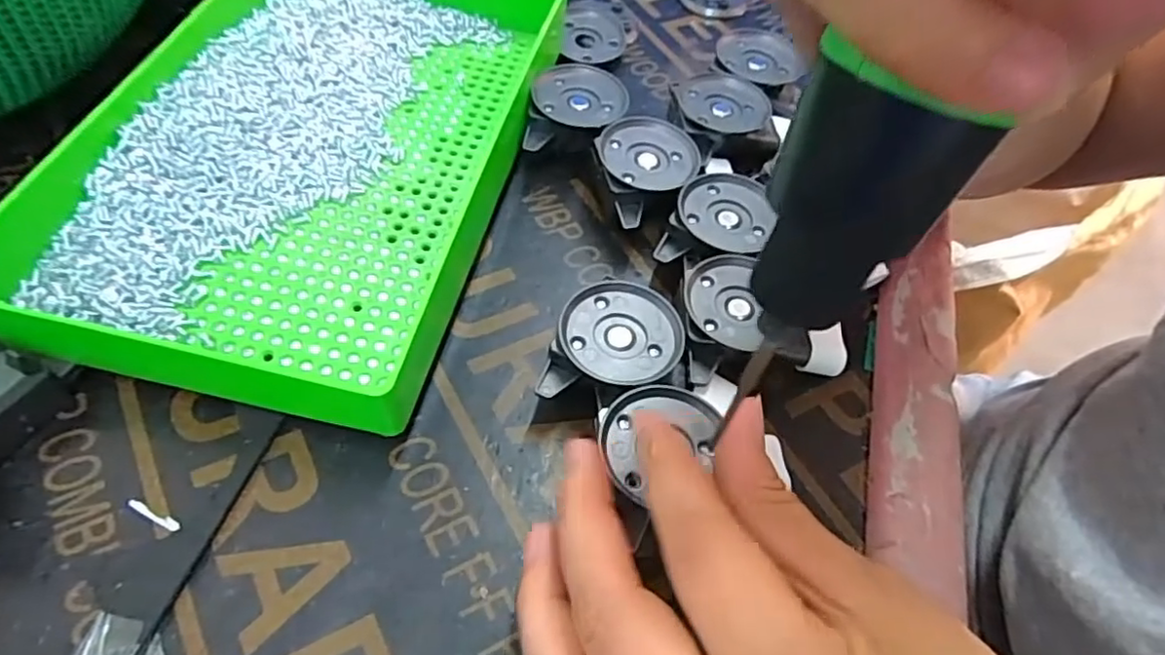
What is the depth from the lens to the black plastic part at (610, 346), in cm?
23.0
